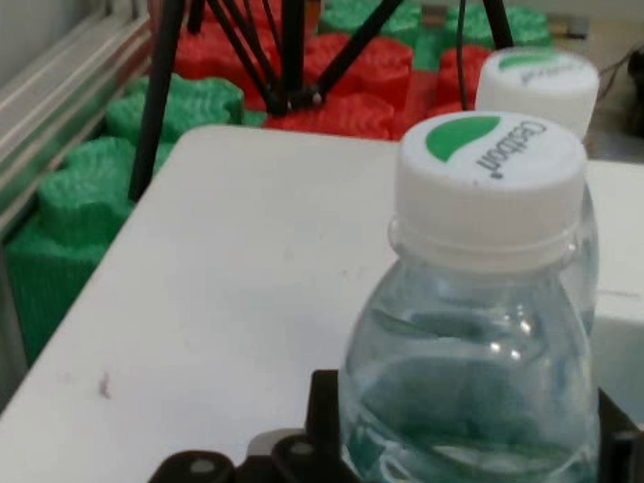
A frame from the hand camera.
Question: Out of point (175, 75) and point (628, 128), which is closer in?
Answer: Point (175, 75), it seems.

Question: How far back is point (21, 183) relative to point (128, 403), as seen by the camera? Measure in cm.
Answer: Around 25.8 centimeters deeper.

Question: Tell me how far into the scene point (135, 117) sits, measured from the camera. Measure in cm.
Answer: It's about 77.7 centimeters away.

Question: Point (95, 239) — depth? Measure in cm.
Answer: I'd estimate 66.6 centimeters.

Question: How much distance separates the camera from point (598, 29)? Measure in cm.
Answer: Estimated at 243.5 centimeters.

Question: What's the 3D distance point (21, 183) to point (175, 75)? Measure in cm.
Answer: approx 24.8 centimeters

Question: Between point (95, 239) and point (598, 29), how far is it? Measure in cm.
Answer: 209.9 centimeters

